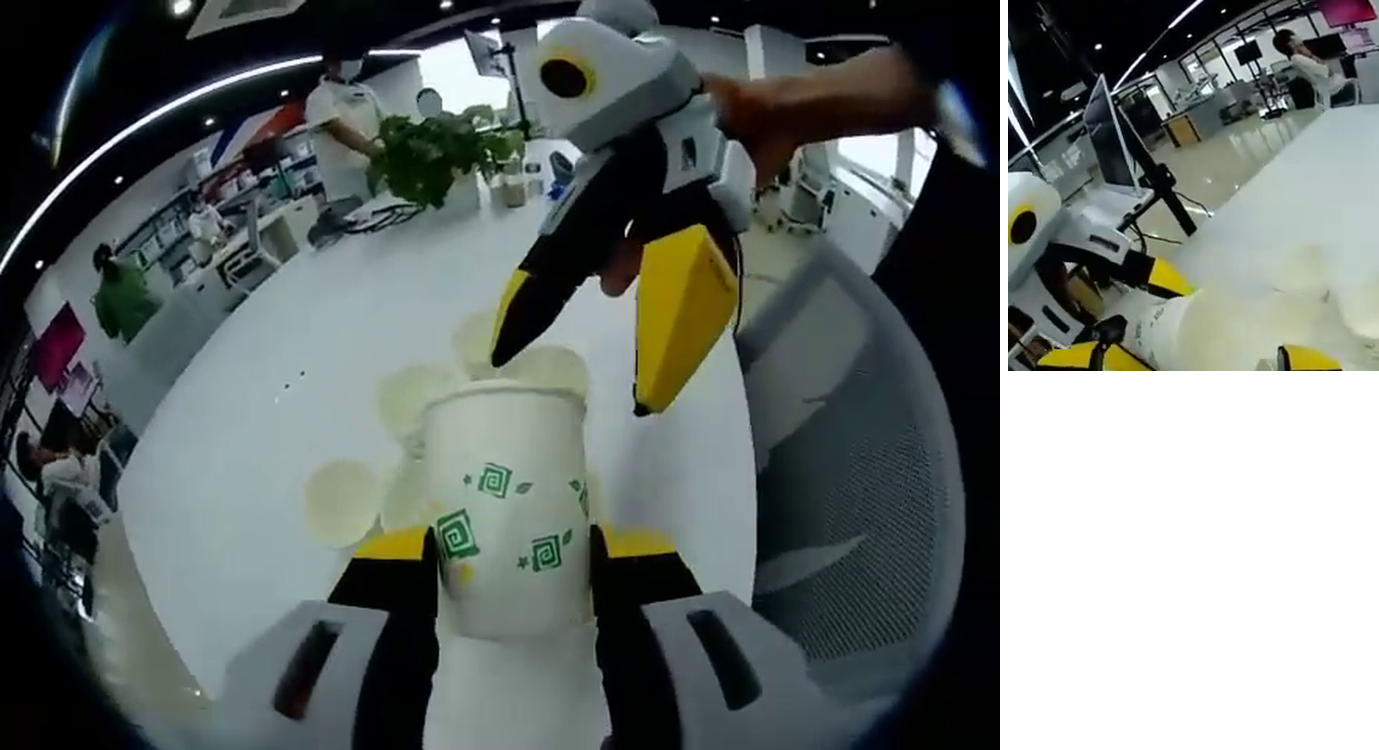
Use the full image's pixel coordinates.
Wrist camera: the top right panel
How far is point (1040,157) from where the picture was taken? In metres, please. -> 4.586 metres
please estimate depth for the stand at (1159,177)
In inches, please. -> 24.1 inches
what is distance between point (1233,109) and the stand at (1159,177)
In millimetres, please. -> 4384 millimetres
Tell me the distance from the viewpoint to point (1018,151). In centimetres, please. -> 439.0 centimetres
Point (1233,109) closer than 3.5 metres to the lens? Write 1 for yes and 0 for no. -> 0
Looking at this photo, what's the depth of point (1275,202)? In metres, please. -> 0.531 metres
